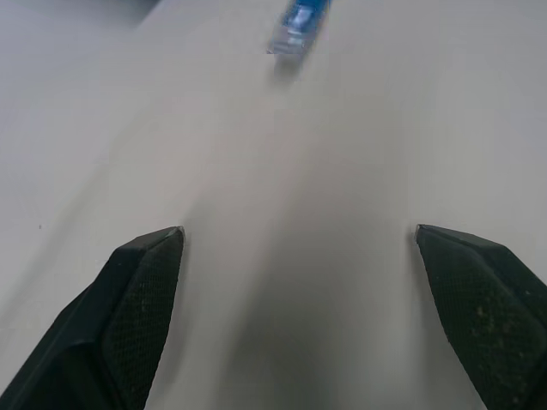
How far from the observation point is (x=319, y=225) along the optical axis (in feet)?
0.349

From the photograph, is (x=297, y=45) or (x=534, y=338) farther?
(x=297, y=45)

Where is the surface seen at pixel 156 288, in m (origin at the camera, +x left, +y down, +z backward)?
(0.027, 0.020, -0.078)

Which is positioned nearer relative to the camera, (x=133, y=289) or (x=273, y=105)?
(x=133, y=289)

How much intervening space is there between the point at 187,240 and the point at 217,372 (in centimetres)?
3.9

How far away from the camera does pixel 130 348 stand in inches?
2.54

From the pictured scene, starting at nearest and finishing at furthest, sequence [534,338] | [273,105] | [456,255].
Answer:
1. [534,338]
2. [456,255]
3. [273,105]

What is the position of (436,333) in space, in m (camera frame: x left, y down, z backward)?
(-0.045, 0.035, -0.092)

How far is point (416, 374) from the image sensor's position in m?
0.088

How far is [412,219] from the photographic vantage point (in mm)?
105

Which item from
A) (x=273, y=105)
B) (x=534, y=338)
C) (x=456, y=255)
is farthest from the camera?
(x=273, y=105)

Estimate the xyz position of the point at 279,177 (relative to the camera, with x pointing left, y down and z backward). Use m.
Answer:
(-0.002, -0.009, -0.114)

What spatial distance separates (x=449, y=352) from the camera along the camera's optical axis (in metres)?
0.090

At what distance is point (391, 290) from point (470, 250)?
0.029 m

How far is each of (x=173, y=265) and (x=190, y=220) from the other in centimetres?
2.4

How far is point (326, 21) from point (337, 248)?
0.101 meters

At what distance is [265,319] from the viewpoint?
0.095 meters

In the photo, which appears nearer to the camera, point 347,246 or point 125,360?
point 125,360

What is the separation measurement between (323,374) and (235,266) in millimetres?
38

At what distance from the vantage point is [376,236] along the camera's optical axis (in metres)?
0.104

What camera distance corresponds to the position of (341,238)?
0.104 metres

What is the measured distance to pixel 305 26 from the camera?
0.139 meters

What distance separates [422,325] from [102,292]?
0.081 m
